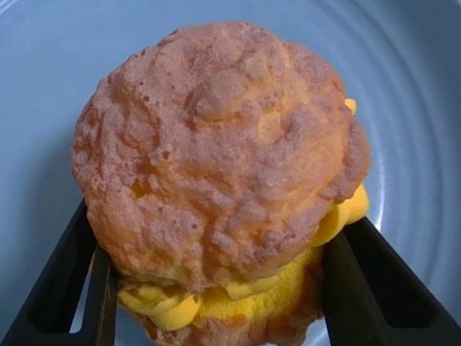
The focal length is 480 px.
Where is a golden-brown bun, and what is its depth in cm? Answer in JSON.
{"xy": [221, 155], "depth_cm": 9.1}
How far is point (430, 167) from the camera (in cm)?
15.0
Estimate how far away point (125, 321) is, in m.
0.141
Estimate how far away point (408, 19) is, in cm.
15.4
